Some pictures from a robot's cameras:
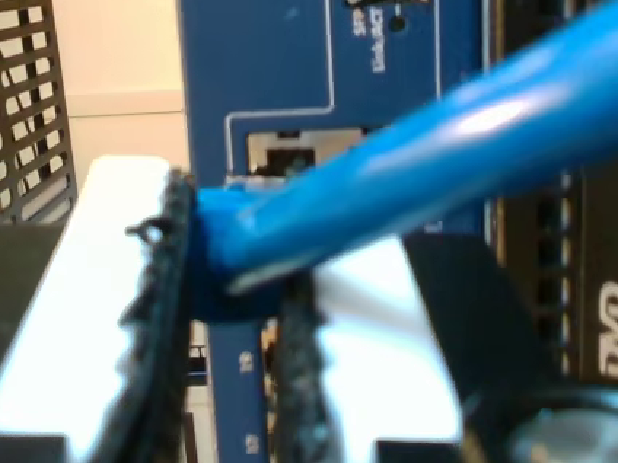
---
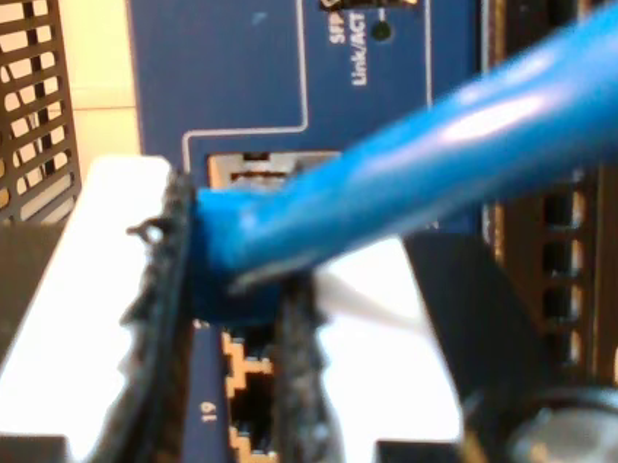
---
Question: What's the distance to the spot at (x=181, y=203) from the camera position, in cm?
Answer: 9.6 centimetres

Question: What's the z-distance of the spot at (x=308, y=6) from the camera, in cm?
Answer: 10.9 centimetres

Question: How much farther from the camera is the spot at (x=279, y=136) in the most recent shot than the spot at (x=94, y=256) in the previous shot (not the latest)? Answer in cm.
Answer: 2.8 centimetres

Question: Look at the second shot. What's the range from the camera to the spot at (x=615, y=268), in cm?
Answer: 10.7 centimetres

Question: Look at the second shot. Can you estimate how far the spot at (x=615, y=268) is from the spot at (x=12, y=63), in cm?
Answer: 39.8 centimetres

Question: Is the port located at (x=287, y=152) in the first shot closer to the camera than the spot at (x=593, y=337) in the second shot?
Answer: no

